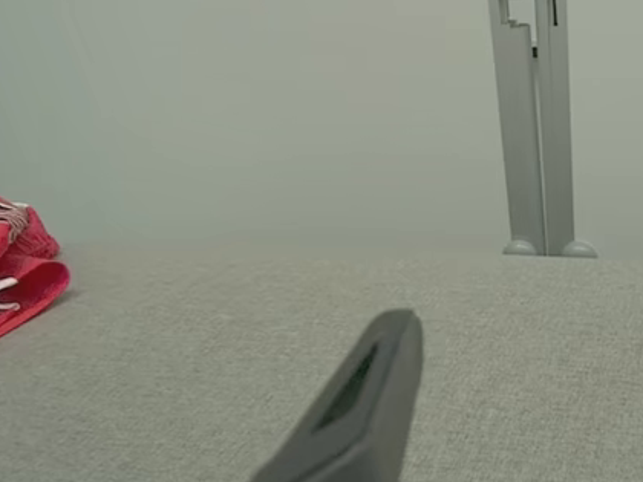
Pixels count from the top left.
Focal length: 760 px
In terms of distance to the camera, which is greater: pixel (355, 436) or pixel (336, 312)?
A: pixel (355, 436) B: pixel (336, 312)
Answer:
B
Distance of pixel (535, 351) from the lens?
A: 8.6 inches B: 14.1 inches
Answer:
B
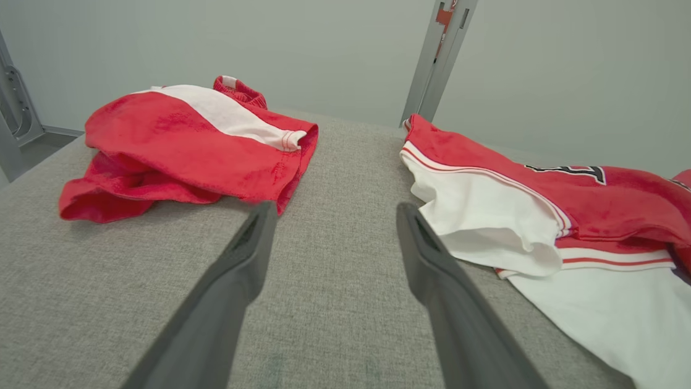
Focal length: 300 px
In terms of distance to the camera, which is greater: pixel (27, 176) or pixel (436, 290)?
A: pixel (436, 290) B: pixel (27, 176)
Answer:
B
Distance of pixel (363, 217) from the lens?
A: 2.0 inches B: 4.3 inches C: 20.4 inches D: 9.4 inches
Answer:
D
